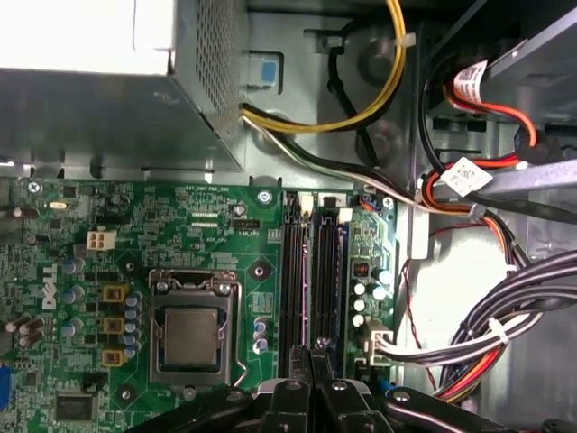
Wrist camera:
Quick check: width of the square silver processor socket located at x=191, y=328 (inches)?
Around 1.2in across.

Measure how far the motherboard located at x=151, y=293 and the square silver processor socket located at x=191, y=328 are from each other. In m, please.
Close to 0.031m.

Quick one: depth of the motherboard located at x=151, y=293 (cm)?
Maybe 20.6cm.

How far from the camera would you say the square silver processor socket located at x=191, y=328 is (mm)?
I'd estimate 202mm.

